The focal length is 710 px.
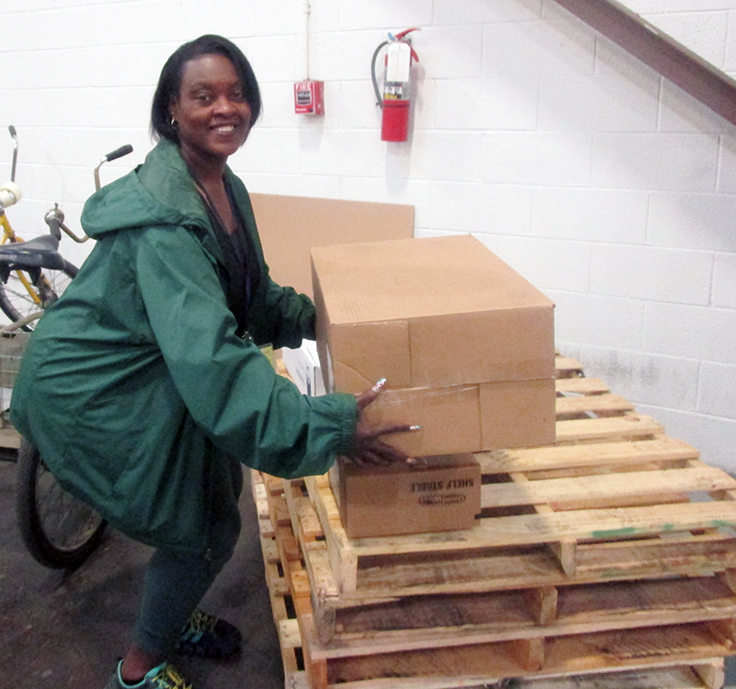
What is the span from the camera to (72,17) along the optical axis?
320cm

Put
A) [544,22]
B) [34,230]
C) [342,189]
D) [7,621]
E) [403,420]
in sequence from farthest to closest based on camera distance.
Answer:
[34,230]
[342,189]
[544,22]
[7,621]
[403,420]

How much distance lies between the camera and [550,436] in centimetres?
130

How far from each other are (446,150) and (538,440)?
68.3 inches

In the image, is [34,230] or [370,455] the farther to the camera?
[34,230]

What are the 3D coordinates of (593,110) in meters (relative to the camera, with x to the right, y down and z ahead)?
(0.80, -0.83, 2.53)

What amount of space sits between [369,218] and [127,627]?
5.73ft

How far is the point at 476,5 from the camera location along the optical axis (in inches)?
101

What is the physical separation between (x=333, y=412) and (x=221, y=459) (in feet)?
1.51

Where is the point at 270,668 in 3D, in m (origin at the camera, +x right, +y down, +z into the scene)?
(-0.26, 0.87, 1.91)

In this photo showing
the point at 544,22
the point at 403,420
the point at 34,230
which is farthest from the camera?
the point at 34,230

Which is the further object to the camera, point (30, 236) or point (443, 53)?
point (30, 236)

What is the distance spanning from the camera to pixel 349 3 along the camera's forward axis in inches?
108

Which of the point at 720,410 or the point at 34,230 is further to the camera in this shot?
the point at 34,230

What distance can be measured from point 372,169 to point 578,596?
1.91m

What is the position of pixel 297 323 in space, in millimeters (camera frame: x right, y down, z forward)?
(-178, -54, 1800)

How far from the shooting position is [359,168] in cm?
292

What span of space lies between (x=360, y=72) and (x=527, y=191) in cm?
81

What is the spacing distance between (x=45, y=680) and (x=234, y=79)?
1.60 meters

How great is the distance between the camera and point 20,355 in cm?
259

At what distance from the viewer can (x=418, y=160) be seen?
2818mm

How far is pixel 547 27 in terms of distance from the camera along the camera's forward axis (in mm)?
2504

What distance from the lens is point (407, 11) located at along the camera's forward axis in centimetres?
267
